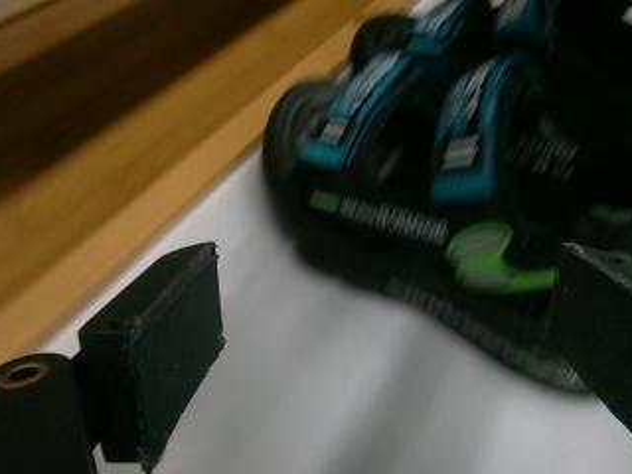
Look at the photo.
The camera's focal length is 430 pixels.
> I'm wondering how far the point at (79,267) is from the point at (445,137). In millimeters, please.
approximately 162 millimeters
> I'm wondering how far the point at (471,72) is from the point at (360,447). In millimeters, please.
approximately 142 millimeters
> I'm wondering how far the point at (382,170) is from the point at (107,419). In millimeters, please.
approximately 130 millimeters
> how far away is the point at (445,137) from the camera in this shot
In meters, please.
approximately 0.142 meters
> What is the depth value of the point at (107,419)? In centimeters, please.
approximately 7.0 centimeters
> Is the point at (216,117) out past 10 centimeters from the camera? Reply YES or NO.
YES
